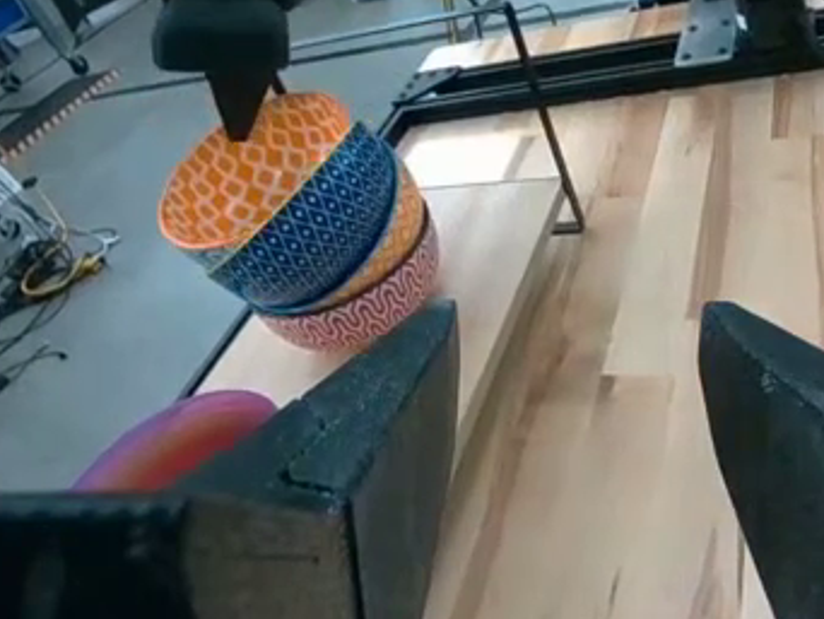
Would moving the gripper 42 centimeters in its pointing direction leave it still before the blue bowl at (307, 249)?
A) No B) Yes
Answer:
A
Which direction, left or right, aligns the end effector with the blue bowl?
A) left B) right
Answer:
A
